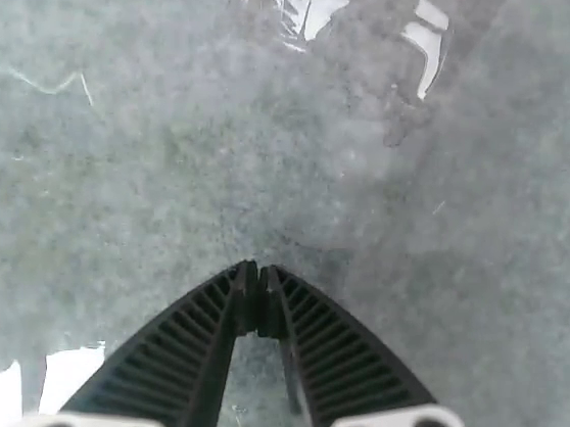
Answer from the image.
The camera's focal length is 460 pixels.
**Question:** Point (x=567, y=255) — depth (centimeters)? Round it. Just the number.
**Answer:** 14

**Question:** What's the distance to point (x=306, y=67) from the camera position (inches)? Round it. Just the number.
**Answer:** 6

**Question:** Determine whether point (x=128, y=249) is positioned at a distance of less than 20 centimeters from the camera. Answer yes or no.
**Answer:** yes

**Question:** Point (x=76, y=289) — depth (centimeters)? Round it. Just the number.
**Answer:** 14

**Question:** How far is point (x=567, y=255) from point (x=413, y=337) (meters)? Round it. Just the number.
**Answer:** 0.05

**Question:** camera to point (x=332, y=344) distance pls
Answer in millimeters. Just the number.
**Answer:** 98

